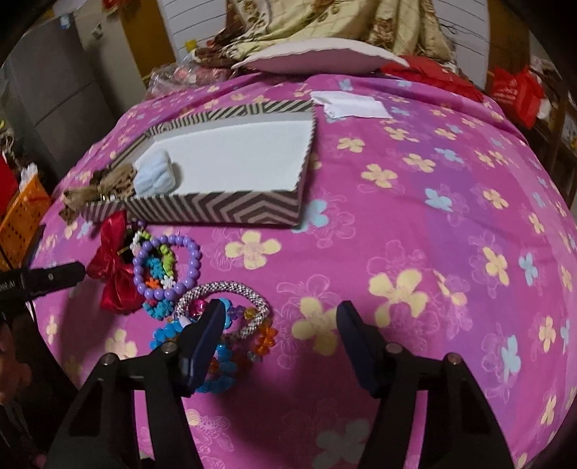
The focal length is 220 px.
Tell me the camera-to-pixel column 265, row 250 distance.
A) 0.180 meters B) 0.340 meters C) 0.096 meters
A

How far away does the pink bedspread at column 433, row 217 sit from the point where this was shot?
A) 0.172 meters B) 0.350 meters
A

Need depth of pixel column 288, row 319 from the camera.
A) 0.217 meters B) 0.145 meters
B

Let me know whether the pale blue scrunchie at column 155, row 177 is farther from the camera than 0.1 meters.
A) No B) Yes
B

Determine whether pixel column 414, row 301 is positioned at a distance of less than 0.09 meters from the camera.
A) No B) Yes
A

